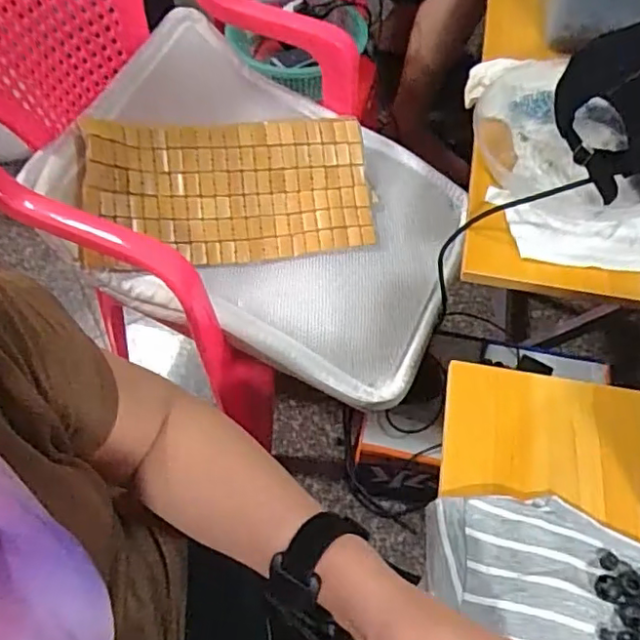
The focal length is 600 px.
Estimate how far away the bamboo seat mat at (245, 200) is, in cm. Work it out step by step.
Endpoints: (80, 192), (370, 191)
True size: about 37.0 cm
Apparent size = sqrt((370 - 80)^2 + (192 - 191)^2) = 290 px
Depth = focal length * true size / apparent size = 600 * 37.0 / 290 = 76.6 cm
